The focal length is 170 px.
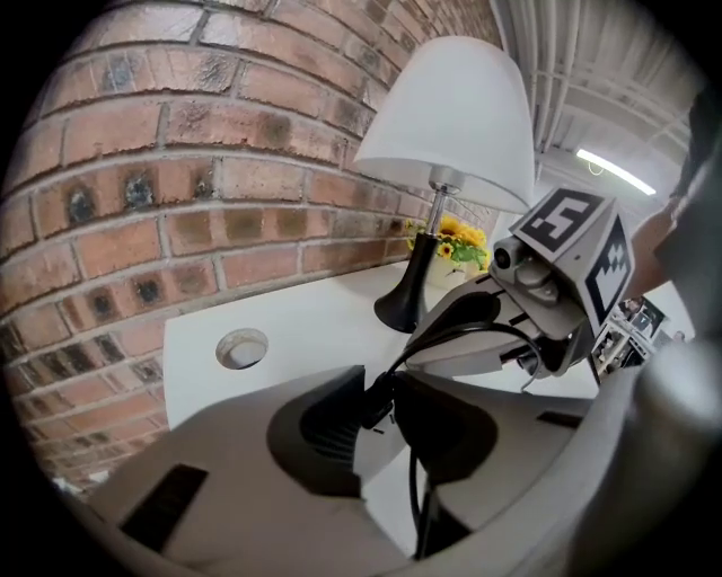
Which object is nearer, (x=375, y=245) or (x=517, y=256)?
(x=517, y=256)

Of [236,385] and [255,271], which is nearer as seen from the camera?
[236,385]

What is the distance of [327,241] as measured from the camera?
0.294 m

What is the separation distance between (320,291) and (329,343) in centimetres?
11.4

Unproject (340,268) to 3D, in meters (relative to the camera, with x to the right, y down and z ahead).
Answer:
(-0.070, -0.029, 0.346)

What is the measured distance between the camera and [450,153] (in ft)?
0.302

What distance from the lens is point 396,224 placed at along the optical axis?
1.400ft

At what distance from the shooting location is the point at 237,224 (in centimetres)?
17.1

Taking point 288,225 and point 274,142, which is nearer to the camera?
point 274,142

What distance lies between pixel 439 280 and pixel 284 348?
33.7 cm

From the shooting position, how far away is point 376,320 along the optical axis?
0.809 feet

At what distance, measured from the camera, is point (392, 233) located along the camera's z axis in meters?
0.429

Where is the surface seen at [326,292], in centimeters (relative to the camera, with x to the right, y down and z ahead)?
(-8.0, 1.7, 28.2)

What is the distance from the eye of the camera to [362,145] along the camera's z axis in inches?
5.35

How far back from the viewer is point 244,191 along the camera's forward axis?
0.523 ft

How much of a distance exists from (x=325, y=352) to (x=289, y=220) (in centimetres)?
18.7

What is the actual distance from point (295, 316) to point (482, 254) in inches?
14.85

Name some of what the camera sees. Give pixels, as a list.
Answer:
- white power strip [369,451]
- black plug [378,400]
